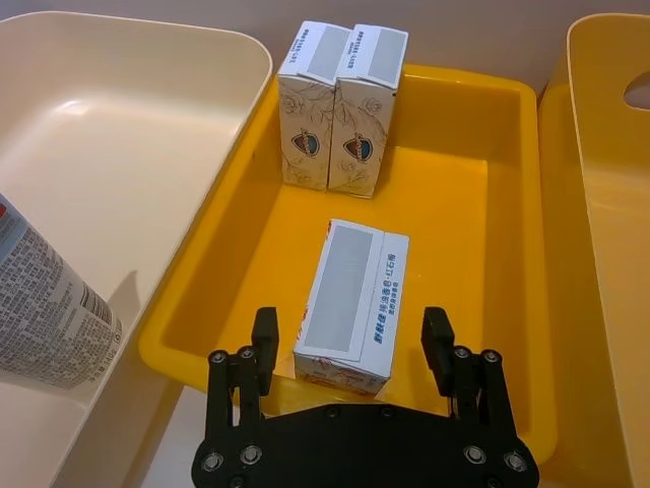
Tell me if pixel (599,433) is farther away than pixel (534,327).
no
What's the depth to pixel (447,200)?
Its depth is about 30.7 cm.
Give me the range from the camera to pixel (323,86).
Roughly 23.1 cm.
Tell me the distance from the viewpoint to pixel (201,260).
Close to 20.3 cm.
Who is nearer to the camera, pixel (338,378) or pixel (219,461)?
Pixel (219,461) is nearer.
